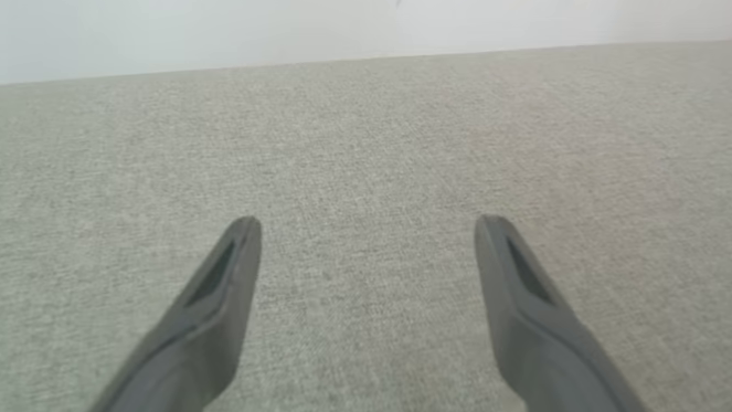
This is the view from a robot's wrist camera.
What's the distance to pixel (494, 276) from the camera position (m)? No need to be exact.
The depth is 0.10 metres.

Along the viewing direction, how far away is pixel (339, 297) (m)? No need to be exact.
It's about 0.16 metres away.

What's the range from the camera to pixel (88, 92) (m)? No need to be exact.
It's about 0.28 metres away.

